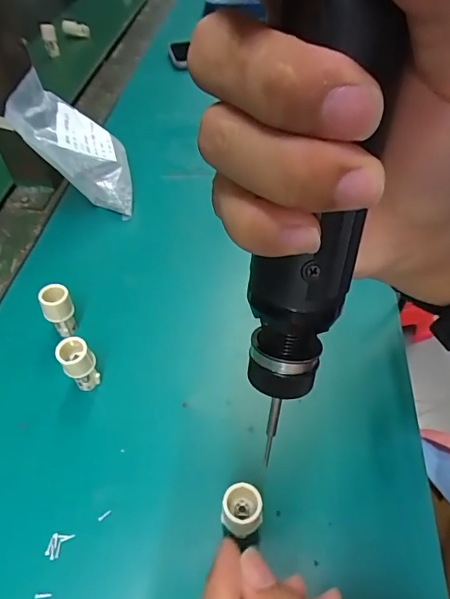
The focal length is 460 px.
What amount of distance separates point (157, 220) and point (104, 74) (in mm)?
325

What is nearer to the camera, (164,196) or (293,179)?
(293,179)

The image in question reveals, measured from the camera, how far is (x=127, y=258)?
38.8 cm

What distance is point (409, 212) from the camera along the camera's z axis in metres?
0.143

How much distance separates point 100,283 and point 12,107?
0.159m

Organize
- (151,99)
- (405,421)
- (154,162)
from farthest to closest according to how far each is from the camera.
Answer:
(151,99) > (154,162) > (405,421)

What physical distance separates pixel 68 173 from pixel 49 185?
6.8cm

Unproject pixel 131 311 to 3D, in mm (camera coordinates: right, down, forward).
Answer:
(-71, 9, 346)

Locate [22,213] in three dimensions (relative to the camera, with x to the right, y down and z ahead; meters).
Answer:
(-0.189, -0.081, 0.425)

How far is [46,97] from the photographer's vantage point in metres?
0.408

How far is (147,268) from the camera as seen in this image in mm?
379

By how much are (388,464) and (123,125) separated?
0.440 m

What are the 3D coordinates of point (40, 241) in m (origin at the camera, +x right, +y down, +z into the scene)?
(-0.162, -0.051, 0.399)

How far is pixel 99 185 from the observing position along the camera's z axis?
1.353ft

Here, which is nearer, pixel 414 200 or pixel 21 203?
pixel 414 200

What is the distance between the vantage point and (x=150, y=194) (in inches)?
17.31

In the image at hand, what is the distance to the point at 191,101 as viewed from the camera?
56.8 centimetres

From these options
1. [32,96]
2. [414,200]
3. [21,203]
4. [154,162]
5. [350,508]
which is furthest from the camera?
[154,162]

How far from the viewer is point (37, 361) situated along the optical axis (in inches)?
12.76

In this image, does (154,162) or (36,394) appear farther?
(154,162)

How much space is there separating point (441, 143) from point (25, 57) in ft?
1.217

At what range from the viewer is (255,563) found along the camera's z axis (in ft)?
0.589

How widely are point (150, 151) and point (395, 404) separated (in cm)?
35.8
